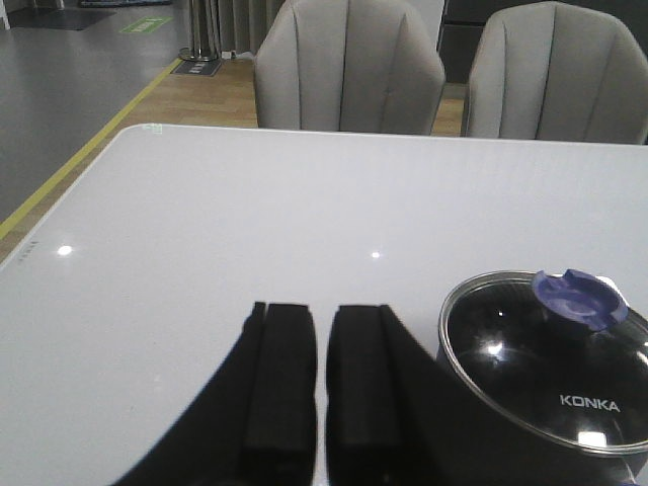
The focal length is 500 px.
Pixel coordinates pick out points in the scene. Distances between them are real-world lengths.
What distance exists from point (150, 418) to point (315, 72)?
1077mm

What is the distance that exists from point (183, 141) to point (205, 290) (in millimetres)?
388

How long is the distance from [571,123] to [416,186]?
0.80m

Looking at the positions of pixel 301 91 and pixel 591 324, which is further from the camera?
pixel 301 91

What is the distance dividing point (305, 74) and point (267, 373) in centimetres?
129.2

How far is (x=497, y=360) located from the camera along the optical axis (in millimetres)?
352

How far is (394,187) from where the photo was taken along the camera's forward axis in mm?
745

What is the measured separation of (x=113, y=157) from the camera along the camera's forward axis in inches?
30.70

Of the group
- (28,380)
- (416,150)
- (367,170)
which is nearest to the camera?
(28,380)

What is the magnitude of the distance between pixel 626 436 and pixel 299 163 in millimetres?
587

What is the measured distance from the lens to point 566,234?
0.66 metres

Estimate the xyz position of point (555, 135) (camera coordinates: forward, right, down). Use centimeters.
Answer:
(134.7, 62.0, -23.0)

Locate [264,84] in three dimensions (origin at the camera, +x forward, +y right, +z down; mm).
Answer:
(1243, -150, -340)

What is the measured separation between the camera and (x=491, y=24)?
1.27 meters

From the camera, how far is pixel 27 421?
1.295 ft

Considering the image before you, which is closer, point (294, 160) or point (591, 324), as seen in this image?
point (591, 324)

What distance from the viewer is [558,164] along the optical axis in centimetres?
83.7

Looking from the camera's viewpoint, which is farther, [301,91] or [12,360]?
[301,91]

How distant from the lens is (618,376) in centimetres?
33.7

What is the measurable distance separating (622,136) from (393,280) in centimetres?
101.4

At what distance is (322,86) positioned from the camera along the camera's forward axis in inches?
52.68

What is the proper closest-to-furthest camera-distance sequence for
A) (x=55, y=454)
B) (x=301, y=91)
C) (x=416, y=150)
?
(x=55, y=454) → (x=416, y=150) → (x=301, y=91)

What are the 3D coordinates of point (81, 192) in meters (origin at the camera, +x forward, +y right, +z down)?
(0.687, -0.334, -0.038)
